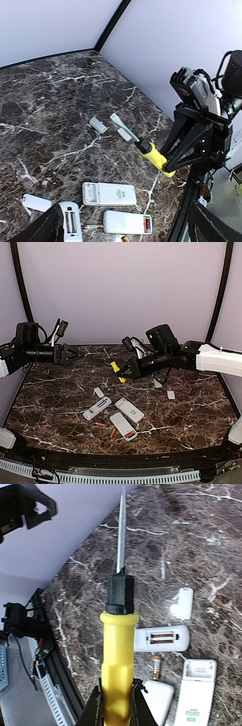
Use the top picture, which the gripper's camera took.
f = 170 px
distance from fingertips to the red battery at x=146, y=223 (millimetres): 359
